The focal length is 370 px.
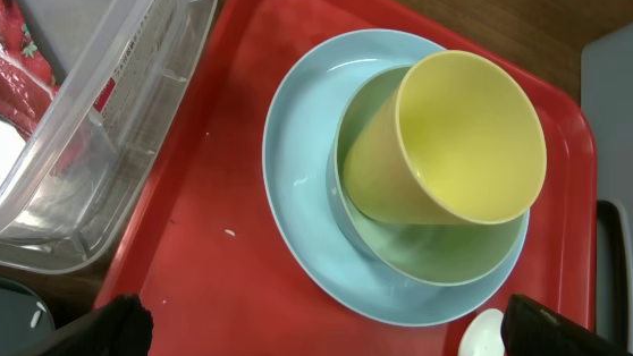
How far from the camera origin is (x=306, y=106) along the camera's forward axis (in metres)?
0.230

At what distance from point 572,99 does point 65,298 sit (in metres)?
0.396

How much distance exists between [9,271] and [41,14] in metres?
0.133

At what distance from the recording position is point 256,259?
0.664ft

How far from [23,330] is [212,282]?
0.269 ft

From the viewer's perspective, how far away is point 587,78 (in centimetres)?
32.4

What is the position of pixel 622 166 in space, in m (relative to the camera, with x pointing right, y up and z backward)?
(0.234, 0.009, -0.272)

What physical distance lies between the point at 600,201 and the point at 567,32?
0.170m

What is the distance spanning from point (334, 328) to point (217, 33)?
0.180m

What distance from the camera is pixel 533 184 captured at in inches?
6.18

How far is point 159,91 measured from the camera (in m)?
0.205

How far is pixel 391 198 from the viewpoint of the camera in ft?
0.538

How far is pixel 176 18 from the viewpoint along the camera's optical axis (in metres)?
0.218

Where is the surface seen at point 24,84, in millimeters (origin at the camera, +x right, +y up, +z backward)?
(-139, 44, -178)

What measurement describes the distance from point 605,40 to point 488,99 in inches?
9.74

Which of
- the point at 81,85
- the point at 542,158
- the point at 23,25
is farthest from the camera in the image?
the point at 23,25

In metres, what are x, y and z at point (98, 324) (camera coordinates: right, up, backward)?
(-0.045, -0.030, -0.076)

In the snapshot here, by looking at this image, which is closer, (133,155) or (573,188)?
(133,155)

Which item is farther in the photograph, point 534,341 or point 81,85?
point 81,85

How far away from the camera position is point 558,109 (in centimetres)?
29.7

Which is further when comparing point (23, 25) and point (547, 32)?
point (547, 32)

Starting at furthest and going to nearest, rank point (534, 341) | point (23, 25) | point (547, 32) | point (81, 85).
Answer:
1. point (547, 32)
2. point (23, 25)
3. point (81, 85)
4. point (534, 341)

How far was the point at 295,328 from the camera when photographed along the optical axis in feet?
0.655
